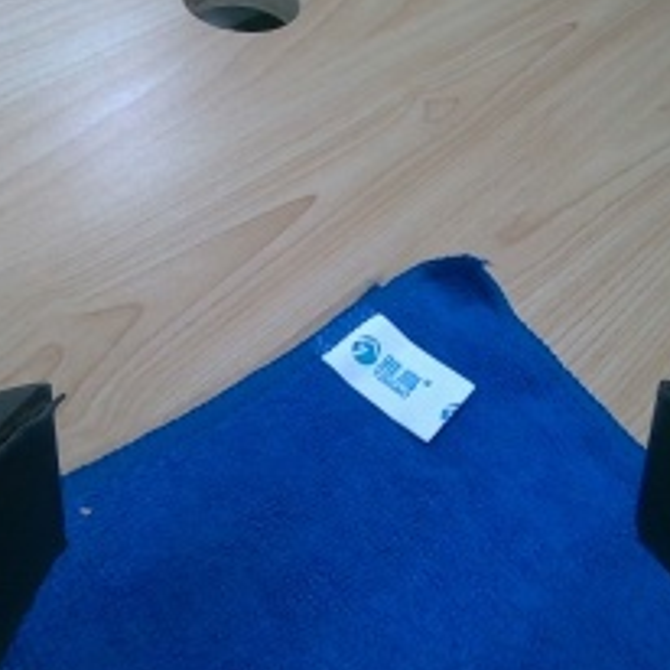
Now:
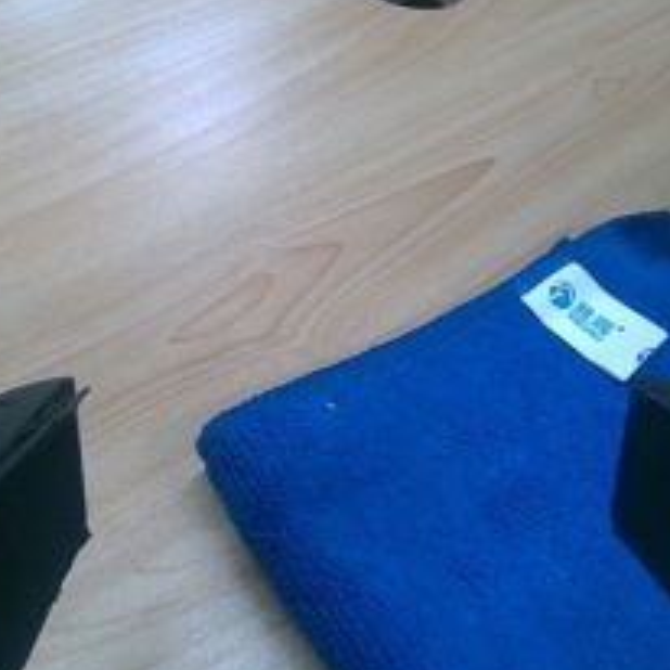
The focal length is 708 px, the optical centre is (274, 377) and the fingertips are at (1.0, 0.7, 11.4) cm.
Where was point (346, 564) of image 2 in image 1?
out of view
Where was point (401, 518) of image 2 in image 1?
[168, 628]
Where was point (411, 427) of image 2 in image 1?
[189, 519]
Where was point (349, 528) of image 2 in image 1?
[99, 652]
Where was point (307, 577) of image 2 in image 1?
out of view
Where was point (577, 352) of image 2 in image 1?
[381, 412]
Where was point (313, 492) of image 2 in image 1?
[58, 616]
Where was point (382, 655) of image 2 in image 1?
out of view
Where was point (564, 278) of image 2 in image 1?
[368, 332]
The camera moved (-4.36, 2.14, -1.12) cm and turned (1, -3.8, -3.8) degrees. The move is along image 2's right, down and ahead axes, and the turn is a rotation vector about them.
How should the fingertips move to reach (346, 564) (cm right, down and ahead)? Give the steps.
Match in image 1: out of view, so can't triangulate
Depth by eye: about 14.8 cm
Right of the camera = (x - centre x) * depth / focal length = (346 - 274) * 14.8 / 708 = 1.5 cm
Down from the camera = (y - centre y) * depth / focal length = (564 - 377) * 14.8 / 708 = 3.9 cm
From the fingertips = (right, down, depth) - fingertips = (1.5, 3.9, 14.8) - (1.0, 0.7, 11.4) = (0.5, 3.2, 3.4) cm
Would the fingertips close on that exact spot? no
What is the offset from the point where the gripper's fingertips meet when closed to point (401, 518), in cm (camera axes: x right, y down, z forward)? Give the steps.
Match in image 1: (168, 628)
Lens distortion: small
Corrected for the turn = (168, 628) rotated by (-1, 3.8, 3.8) degrees = (198, 634)
Disparity in x = 198 - 401 = -203 px
Pixels from centre = 198 - 274 = -76 px
Depth = (focal length * move right - pixels from centre * move ahead) / disparity = (708 * (-4.36) - (-76) * (-1.12)) / (-203) = (-3086.88 - 85.12) / (-203) = -3172 / (-203) = 15.6 cm
Right of the camera = (x - centre x) * depth / focal length = (401 - 274) * 15.6 / 708 = 2.8 cm
Down from the camera = (y - centre y) * depth / focal length = (518 - 377) * 15.6 / 708 = 3.1 cm
From the fingertips = (right, down, depth) - fingertips = (2.8, 3.1, 15.6) - (1.0, 0.7, 11.4) = (1.8, 2.4, 4.2) cm
Would the fingertips close on that exact spot? no
